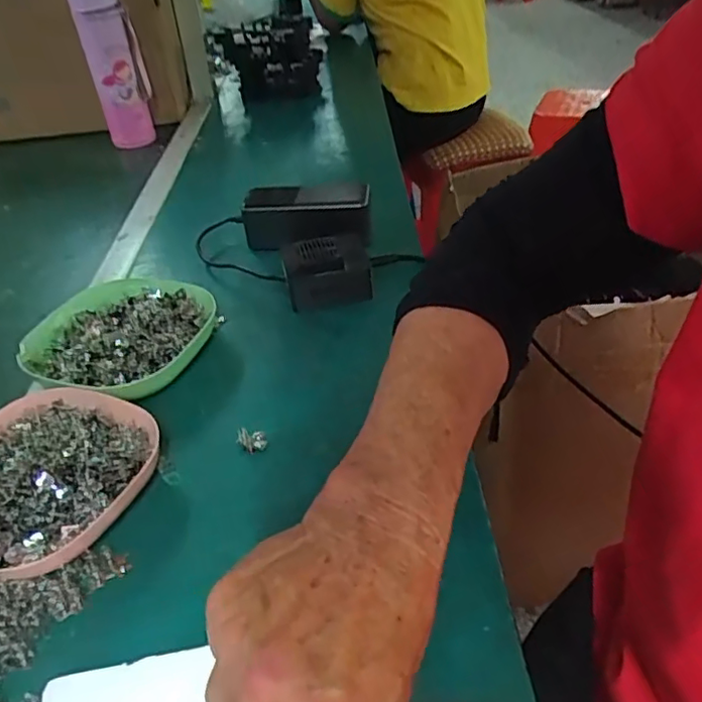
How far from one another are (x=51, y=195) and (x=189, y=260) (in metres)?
0.327

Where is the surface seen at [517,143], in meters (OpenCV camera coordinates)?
(0.396, -0.492, 1.459)

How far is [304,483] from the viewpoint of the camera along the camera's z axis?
0.403 meters

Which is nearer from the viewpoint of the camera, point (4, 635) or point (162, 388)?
point (4, 635)

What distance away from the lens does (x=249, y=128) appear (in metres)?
0.964

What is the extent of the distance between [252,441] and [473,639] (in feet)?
0.634

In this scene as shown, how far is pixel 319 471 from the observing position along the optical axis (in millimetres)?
410

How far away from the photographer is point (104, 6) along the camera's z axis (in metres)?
0.815

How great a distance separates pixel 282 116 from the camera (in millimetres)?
1020

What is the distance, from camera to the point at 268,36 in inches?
41.50

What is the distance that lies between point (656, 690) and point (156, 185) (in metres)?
0.753

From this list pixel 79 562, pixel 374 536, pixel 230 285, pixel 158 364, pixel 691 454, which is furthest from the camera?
pixel 230 285

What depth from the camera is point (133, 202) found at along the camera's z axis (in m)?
0.777

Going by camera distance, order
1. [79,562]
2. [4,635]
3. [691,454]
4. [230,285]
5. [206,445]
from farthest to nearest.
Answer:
[230,285]
[206,445]
[79,562]
[4,635]
[691,454]

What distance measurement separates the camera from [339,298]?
560 millimetres

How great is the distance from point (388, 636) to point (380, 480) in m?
0.060

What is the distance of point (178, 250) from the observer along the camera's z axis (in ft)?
2.155

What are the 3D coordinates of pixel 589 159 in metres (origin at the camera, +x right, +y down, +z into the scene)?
(0.130, -0.104, 0.336)

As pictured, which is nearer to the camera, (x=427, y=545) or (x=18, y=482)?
(x=427, y=545)

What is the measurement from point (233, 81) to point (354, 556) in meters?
1.077

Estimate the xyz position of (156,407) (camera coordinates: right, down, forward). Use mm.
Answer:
(-141, 42, 448)

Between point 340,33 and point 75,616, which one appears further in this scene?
point 340,33

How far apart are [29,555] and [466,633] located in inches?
9.55
